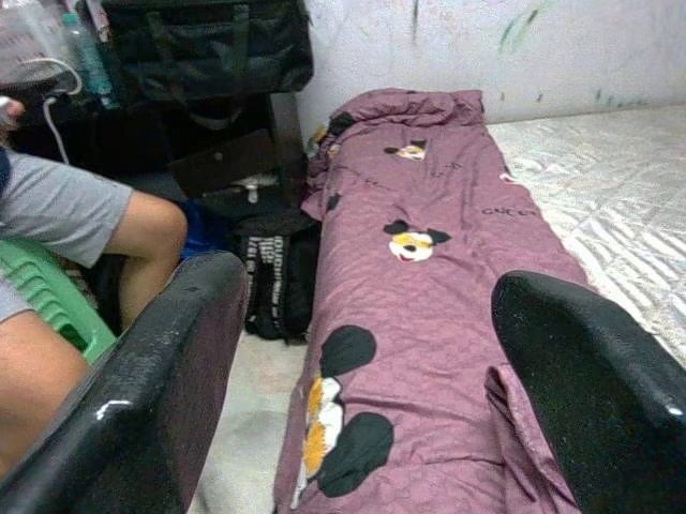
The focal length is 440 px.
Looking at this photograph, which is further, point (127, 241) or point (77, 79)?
point (77, 79)

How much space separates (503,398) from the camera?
0.404m

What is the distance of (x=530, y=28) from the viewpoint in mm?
1308

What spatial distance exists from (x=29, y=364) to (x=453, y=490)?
54.1 cm

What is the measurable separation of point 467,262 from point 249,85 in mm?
640

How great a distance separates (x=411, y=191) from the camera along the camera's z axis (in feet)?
3.274

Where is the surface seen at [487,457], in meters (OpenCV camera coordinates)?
(0.138, 0.195, 0.418)

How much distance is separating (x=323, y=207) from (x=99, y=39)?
2.361ft

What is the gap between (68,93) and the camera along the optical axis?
1129 mm

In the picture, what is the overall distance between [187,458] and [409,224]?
0.829 metres

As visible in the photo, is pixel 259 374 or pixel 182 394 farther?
pixel 259 374

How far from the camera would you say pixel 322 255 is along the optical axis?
0.895m

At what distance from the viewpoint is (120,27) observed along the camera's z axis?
3.133 ft

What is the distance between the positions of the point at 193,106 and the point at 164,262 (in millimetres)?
386

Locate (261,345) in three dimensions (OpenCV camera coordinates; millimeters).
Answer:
(-235, 252, 1228)

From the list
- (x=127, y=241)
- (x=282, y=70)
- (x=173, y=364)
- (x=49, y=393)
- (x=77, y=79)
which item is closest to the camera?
(x=173, y=364)

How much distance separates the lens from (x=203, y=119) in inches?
40.62

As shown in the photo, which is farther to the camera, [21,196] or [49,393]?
[21,196]

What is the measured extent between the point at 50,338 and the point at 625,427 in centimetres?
71.3

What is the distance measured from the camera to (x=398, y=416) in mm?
494

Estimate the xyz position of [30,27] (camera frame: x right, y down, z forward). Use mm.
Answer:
(-792, -578, 1107)

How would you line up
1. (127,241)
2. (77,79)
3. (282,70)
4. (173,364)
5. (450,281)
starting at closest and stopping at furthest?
(173,364) < (450,281) < (127,241) < (282,70) < (77,79)

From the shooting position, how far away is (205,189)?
1.187 meters
